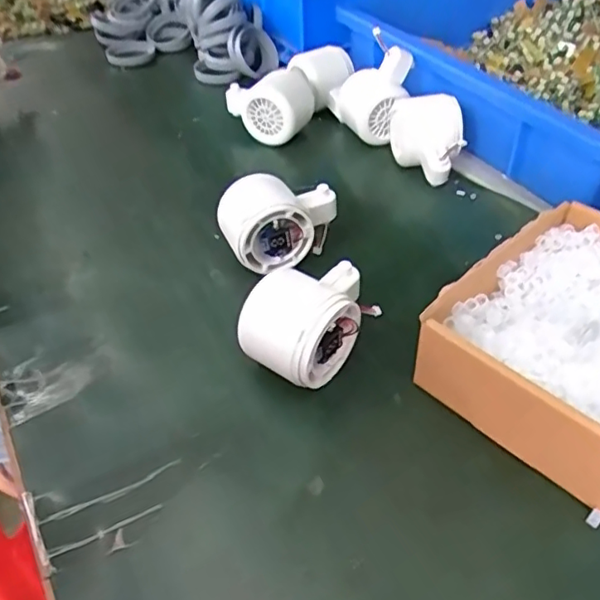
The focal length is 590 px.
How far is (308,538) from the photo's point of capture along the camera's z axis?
11.13 inches

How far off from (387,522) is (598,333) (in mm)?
169

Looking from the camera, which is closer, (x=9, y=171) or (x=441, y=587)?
(x=441, y=587)

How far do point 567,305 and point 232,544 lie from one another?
24.1 cm

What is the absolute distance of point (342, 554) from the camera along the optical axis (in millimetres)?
276

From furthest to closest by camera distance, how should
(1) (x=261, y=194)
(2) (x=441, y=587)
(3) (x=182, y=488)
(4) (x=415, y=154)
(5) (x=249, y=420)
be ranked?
(4) (x=415, y=154) > (1) (x=261, y=194) > (5) (x=249, y=420) > (3) (x=182, y=488) > (2) (x=441, y=587)

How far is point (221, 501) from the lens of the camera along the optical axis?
0.29m

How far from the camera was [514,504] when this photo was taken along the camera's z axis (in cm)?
29.7

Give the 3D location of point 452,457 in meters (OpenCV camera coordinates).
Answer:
(0.081, 0.084, 0.314)

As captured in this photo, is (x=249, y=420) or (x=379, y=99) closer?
(x=249, y=420)

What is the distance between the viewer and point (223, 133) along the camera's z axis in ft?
2.01

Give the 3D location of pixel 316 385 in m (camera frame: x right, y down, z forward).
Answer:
(0.010, 0.051, 0.347)

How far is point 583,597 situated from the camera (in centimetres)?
26.4

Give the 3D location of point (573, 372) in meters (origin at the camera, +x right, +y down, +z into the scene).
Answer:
(0.145, 0.038, 0.311)

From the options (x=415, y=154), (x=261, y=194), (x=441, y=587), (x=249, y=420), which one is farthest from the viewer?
(x=415, y=154)

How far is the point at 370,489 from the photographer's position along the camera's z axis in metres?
0.30

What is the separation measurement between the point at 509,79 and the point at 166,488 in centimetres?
54.1

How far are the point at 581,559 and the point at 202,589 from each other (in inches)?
6.96

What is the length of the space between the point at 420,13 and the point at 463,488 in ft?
2.04

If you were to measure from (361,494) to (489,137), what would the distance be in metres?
0.35

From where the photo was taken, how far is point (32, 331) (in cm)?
38.2

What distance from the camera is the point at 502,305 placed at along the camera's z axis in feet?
1.18

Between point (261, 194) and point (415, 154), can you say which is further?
point (415, 154)
